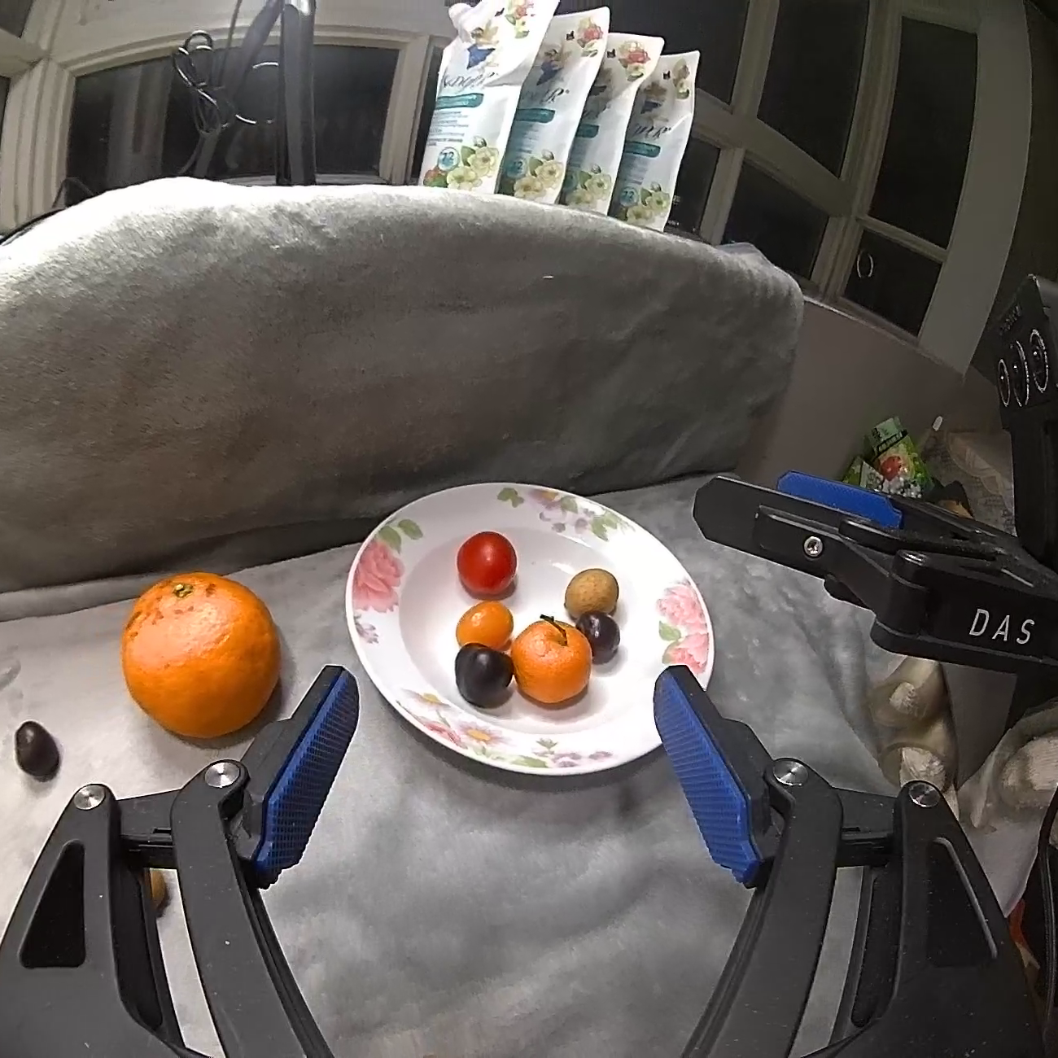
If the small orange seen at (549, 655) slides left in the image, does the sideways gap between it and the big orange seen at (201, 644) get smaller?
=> yes
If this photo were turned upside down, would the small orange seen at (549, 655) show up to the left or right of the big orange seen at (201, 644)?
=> left
